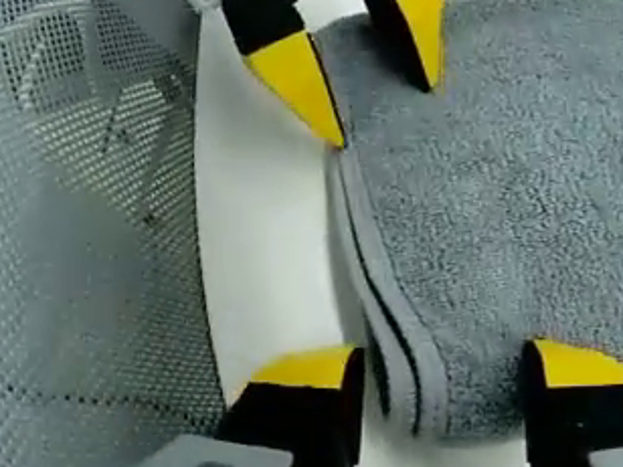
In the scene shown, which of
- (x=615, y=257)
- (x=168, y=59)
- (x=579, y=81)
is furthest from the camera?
(x=168, y=59)

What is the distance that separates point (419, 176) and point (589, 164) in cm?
6.3

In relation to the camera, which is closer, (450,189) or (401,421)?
(401,421)

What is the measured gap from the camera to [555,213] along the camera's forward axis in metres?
0.126

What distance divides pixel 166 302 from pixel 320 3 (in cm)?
17.3

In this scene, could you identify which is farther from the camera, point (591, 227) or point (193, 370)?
point (193, 370)

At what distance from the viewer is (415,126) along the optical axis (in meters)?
0.154

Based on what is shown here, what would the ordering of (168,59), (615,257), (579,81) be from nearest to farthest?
(615,257)
(579,81)
(168,59)

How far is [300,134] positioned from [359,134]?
0.030 metres

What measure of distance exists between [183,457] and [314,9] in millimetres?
217

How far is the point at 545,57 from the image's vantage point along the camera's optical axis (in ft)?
0.486

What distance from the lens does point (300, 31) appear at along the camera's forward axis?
13.0 cm

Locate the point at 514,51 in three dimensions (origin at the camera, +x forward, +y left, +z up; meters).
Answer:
(0.153, -0.084, 0.076)

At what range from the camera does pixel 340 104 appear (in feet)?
0.552

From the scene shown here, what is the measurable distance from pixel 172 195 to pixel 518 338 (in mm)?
141

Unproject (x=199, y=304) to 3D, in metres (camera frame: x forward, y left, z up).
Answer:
(0.161, 0.044, -0.028)

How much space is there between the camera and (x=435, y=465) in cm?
11.8

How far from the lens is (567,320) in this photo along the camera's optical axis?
11.3 centimetres

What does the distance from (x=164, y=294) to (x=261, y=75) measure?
85 mm

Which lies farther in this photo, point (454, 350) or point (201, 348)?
point (201, 348)

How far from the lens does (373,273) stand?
135 millimetres

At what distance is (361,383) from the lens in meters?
0.113

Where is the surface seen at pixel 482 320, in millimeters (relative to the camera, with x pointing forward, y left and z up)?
(121, -50, -28)
